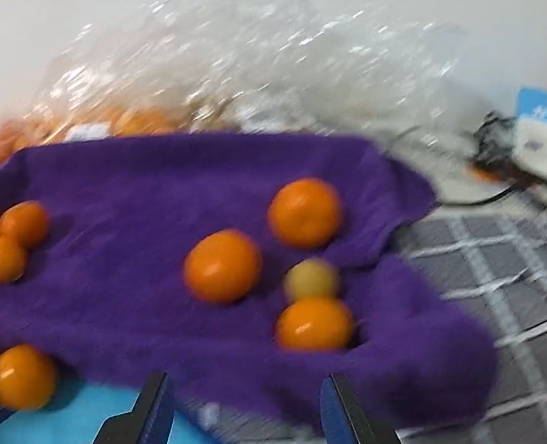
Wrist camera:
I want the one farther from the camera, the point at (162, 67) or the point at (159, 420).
point at (162, 67)
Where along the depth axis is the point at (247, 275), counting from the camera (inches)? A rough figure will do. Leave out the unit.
8
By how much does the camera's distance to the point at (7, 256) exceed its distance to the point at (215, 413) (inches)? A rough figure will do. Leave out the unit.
2
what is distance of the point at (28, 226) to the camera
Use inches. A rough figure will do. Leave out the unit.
10
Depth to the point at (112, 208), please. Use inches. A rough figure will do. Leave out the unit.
12
